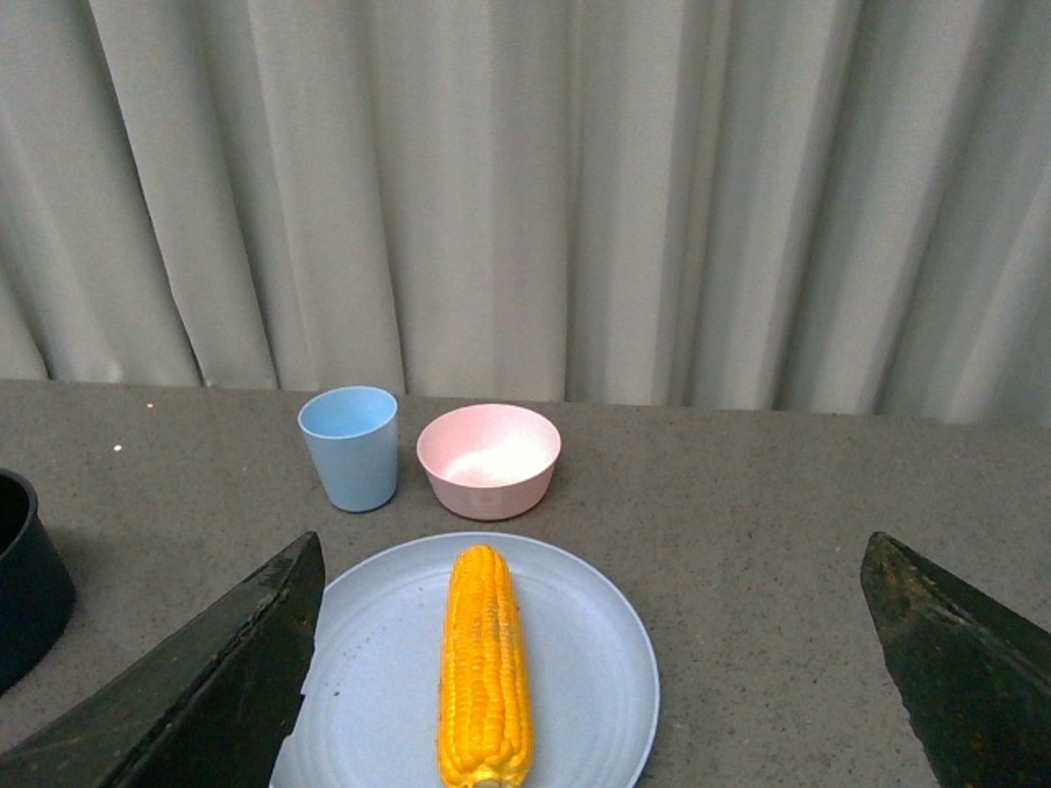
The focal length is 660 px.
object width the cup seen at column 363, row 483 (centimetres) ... 7
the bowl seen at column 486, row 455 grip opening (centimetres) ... 11
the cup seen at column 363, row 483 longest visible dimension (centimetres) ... 10
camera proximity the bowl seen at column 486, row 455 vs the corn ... corn
